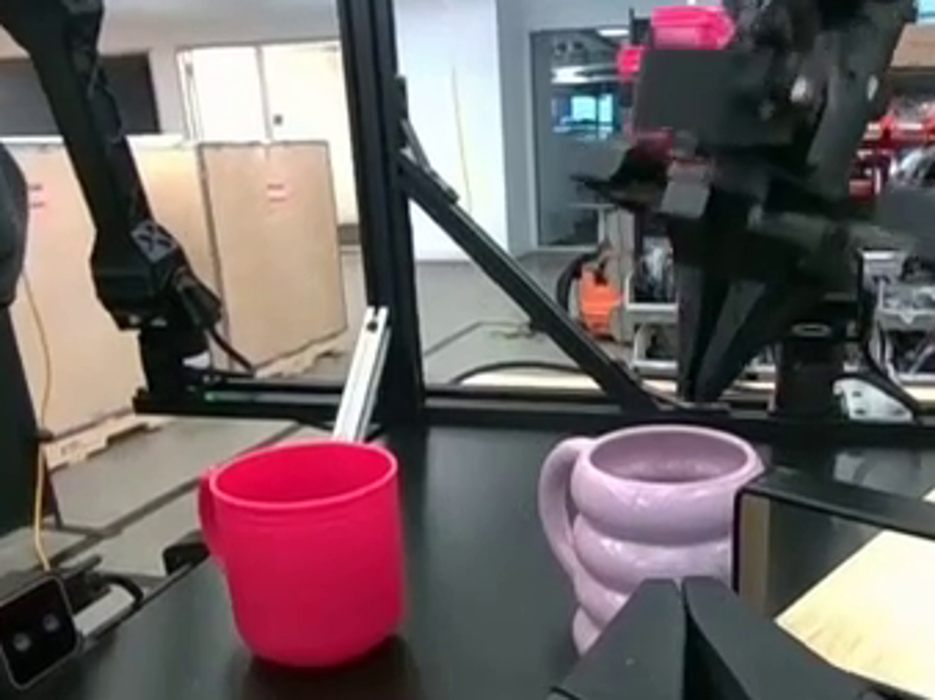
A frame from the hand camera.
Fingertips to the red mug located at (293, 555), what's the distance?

325 mm away.

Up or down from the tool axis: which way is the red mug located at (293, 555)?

In the gripper frame, the vertical direction toward the red mug located at (293, 555) is down.

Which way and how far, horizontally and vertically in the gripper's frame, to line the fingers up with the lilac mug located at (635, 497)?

It's 9 mm right and 90 mm down in the gripper's frame.

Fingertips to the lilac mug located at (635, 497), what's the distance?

263 mm away.

